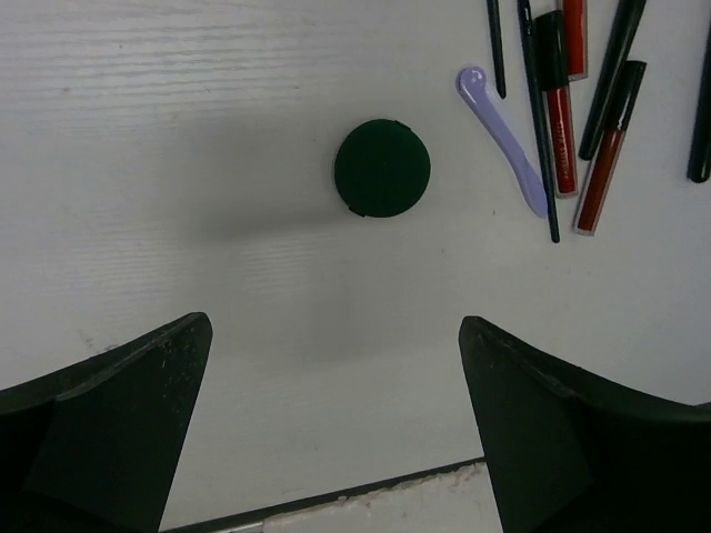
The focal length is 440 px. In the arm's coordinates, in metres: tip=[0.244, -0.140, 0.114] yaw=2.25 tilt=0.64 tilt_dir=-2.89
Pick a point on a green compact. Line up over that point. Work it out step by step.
Green compact: pixel (381, 169)
Spot straight below the gripper: (289, 251)
Offset right in the picture ≈ 0.049 m
Offset up in the picture ≈ 0.043 m
Picture right, in the arm's axes = (cos(yaw), sin(yaw)) = (cos(2.25), sin(2.25)) = (-0.628, 0.778)
Picture up, in the arm's axes = (-sin(yaw), cos(yaw)) = (-0.778, -0.628)
Move = offset right × picture right + offset up × picture up = 0.049 × (-0.628, 0.778) + 0.043 × (-0.778, -0.628) = (-0.064, 0.011) m
Target = tip + move = (0.244, -0.140) + (-0.064, 0.011) = (0.180, -0.129) m
Distance to move = √((-0.064)² + 0.011²) = 0.065 m
Lined up to begin with (within 0.02 m)? 0.065 ≥ 0.02, so no
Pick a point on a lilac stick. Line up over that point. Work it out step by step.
Lilac stick: pixel (507, 139)
Spot straight below the gripper: (289, 251)
Offset right in the picture ≈ 0.125 m
Offset up in the picture ≈ 0.059 m
Picture right, in the arm's axes = (cos(yaw), sin(yaw)) = (cos(2.25), sin(2.25)) = (-0.628, 0.778)
Picture up, in the arm's axes = (-sin(yaw), cos(yaw)) = (-0.778, -0.628)
Move = offset right × picture right + offset up × picture up = 0.125 × (-0.628, 0.778) + 0.059 × (-0.778, -0.628) = (-0.124, 0.060) m
Target = tip + move = (0.244, -0.140) + (-0.124, 0.060) = (0.120, -0.080) m
Distance to move = √((-0.124)² + 0.060²) = 0.138 m
Lined up to begin with (within 0.02 m)? 0.138 ≥ 0.02, so no
